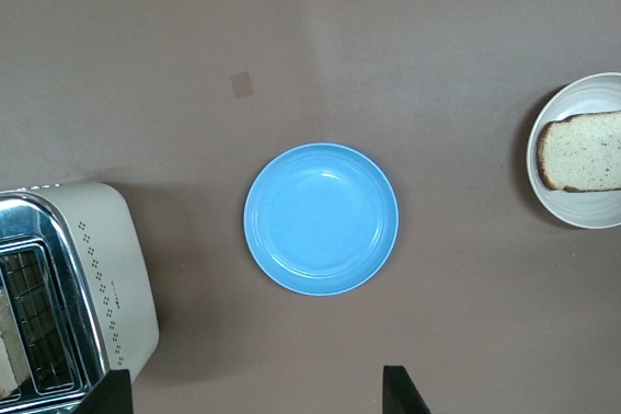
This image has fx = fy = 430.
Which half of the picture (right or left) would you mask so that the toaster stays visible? Right
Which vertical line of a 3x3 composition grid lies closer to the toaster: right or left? Left
